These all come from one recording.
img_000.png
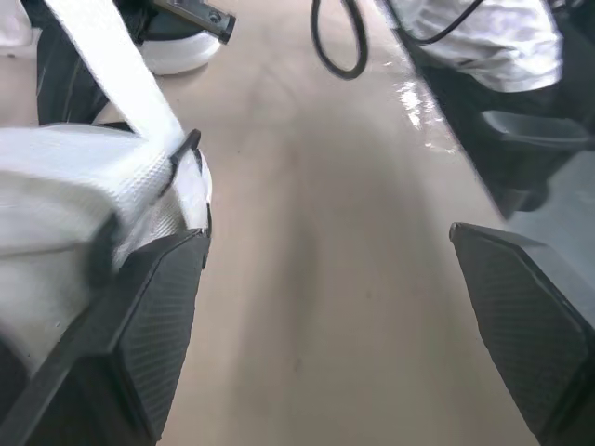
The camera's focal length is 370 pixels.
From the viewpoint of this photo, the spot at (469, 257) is 9.3 centimeters away.
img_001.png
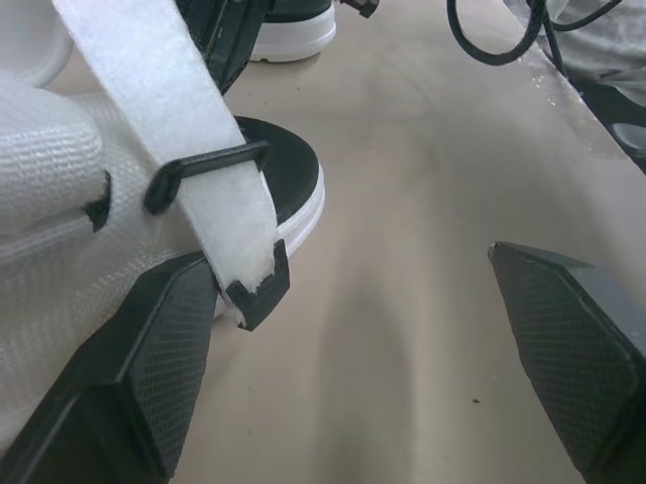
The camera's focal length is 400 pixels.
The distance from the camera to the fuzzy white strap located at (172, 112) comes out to 8.9 centimeters.
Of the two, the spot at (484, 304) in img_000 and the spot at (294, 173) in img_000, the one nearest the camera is the spot at (484, 304) in img_000.
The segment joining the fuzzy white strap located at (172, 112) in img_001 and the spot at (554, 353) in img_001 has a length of 9.3 centimeters.
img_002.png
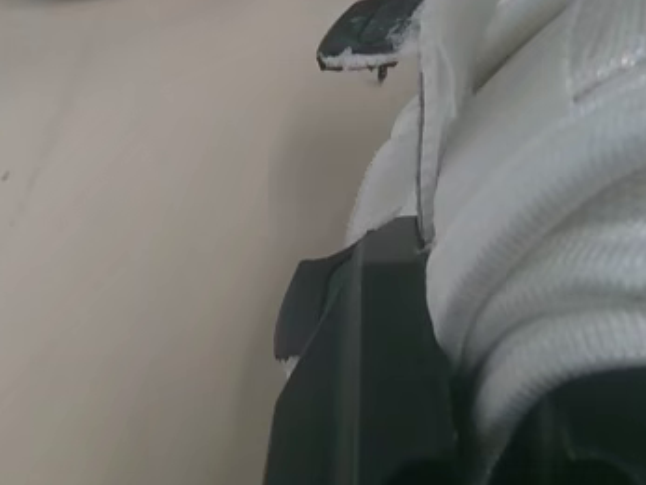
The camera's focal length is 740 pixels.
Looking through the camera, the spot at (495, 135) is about 6.7 centimeters away.
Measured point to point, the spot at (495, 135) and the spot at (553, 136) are 1.1 centimeters apart.
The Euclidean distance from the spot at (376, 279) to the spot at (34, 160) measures 18.0 centimeters.
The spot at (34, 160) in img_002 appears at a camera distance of 22.3 centimeters.
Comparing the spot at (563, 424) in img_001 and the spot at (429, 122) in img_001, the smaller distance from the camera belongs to the spot at (563, 424) in img_001.
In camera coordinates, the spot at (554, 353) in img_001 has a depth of 7.3 centimeters.
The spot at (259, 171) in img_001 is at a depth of 10.7 centimeters.
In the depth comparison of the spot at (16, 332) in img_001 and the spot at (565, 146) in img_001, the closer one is the spot at (16, 332) in img_001.
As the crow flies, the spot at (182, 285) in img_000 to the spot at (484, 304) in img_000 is 6.9 centimeters.
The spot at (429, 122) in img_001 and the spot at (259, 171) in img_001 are 18.5 centimeters apart.
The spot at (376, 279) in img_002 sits 7.0 centimeters from the camera.
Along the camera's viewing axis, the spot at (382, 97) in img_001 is 27.9 centimeters out.
